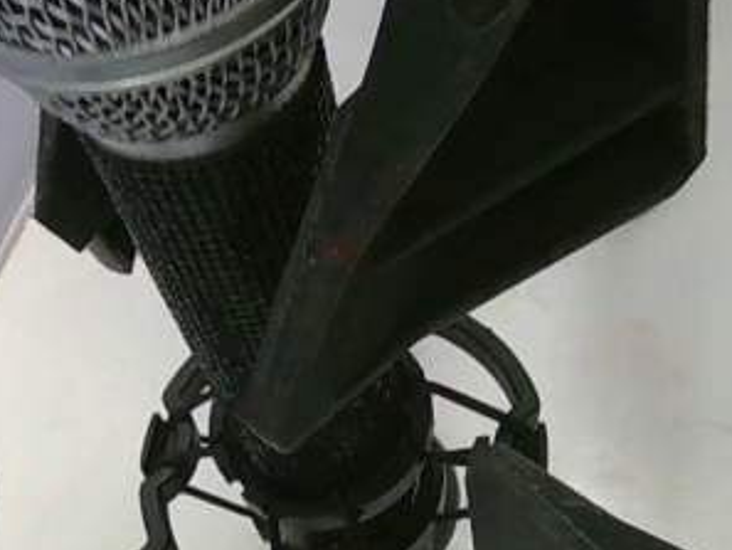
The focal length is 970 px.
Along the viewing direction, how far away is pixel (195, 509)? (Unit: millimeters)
~560 mm

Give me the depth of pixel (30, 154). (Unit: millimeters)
~767 mm

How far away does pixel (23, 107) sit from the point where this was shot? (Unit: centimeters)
~75.3 cm

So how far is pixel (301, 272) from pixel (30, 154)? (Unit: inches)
~27.2 in

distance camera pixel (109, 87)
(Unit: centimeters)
~12.8 cm

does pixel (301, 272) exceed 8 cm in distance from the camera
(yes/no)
yes

